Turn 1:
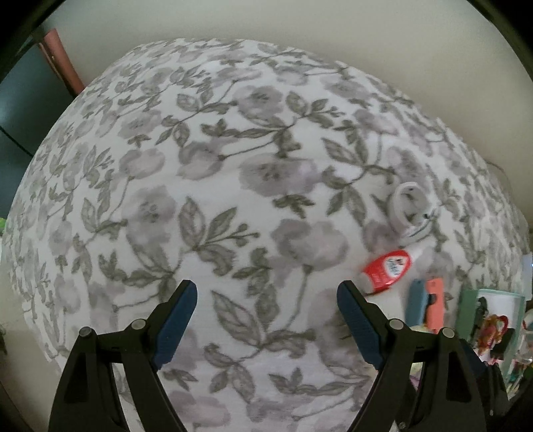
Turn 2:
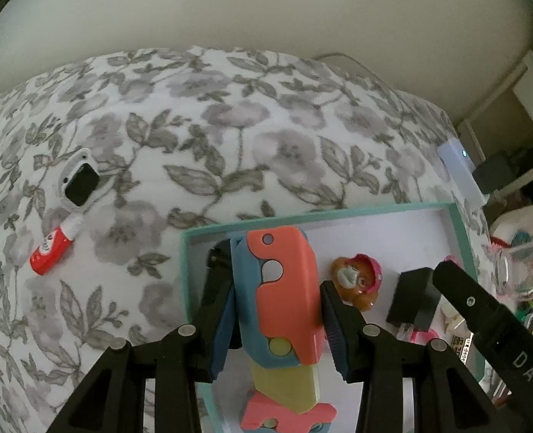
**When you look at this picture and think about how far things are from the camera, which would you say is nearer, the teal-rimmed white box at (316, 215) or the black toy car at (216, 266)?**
the black toy car

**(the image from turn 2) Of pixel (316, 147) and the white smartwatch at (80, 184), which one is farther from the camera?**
pixel (316, 147)

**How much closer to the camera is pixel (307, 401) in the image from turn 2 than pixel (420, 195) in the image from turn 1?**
3.6 inches

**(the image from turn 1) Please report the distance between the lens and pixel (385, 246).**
6.9 inches

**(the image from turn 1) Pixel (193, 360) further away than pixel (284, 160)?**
nope

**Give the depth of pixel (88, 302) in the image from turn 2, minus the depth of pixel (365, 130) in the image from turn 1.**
-2.6 inches

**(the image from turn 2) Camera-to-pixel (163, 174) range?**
7.8 inches

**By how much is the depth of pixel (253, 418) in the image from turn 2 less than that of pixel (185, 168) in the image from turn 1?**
3.1 inches

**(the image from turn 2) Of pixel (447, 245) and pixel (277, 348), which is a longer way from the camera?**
pixel (447, 245)

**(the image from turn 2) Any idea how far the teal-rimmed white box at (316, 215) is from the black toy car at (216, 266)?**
3.3 inches

